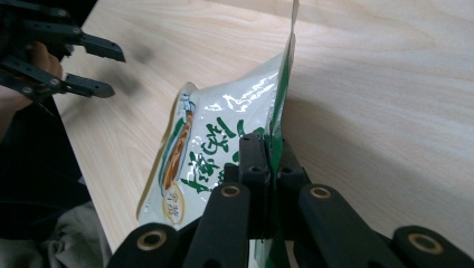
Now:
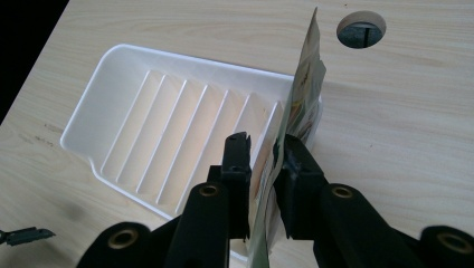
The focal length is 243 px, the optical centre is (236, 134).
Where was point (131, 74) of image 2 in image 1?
out of view
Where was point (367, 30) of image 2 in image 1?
out of view
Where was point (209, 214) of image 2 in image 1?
on the gripper
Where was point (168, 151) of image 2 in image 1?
out of view
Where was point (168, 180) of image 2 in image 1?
out of view
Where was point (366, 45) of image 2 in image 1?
out of view
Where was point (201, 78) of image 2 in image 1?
out of view
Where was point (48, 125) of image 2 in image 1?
out of view
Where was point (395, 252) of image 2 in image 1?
on the gripper
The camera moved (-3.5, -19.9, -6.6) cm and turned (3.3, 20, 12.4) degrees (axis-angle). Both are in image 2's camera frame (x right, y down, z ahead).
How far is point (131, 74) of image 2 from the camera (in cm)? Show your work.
Match in image 1: out of view, so can't triangulate
Depth ≈ 27.5 cm
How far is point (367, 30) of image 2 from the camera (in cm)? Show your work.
Match in image 1: out of view, so can't triangulate
Depth ≈ 27.6 cm
